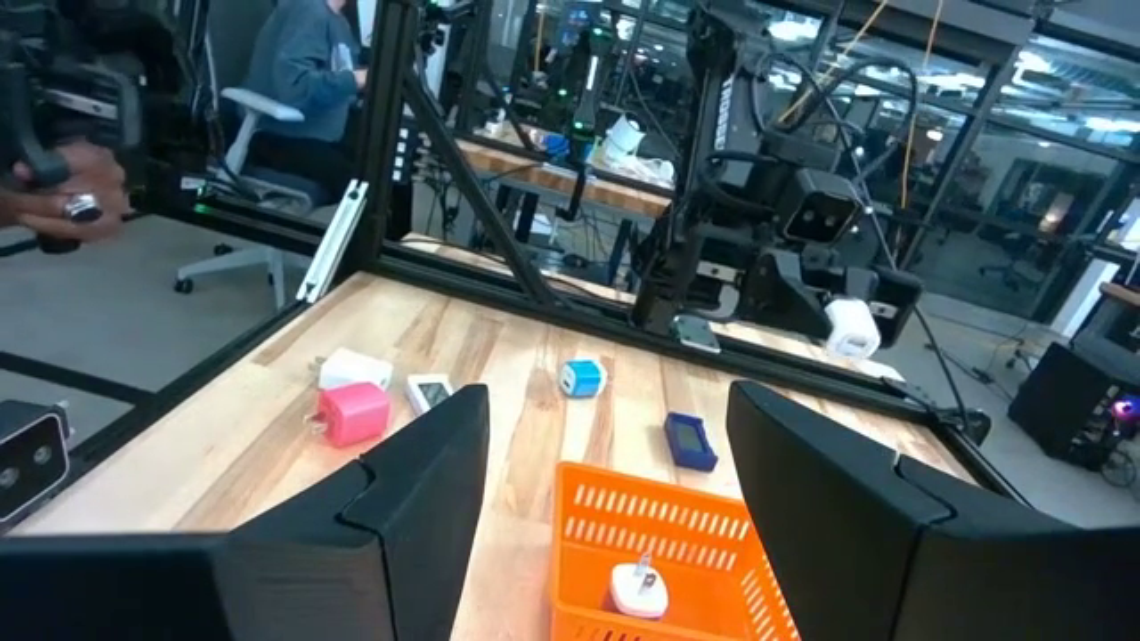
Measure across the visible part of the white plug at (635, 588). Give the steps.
Actual span ~ 3.1 cm
Edge pixels: (611, 588), (665, 588)
Span in the image = 665 - 611 = 54 px
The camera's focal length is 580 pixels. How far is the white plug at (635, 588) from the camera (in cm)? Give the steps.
Depth = focal length * actual span / span in the image = 580 * 3.1 / 54 = 33.3 cm
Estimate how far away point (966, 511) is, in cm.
6.0
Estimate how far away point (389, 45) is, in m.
0.59
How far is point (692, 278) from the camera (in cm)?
43.4
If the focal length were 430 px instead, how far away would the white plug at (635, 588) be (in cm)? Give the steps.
Depth = focal length * actual span / span in the image = 430 * 3.1 / 54 = 24.7 cm
